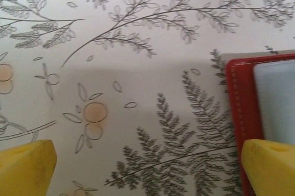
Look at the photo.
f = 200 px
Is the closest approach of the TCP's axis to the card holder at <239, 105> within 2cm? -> No.
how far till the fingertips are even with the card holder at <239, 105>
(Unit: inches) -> Close to 0.7in.
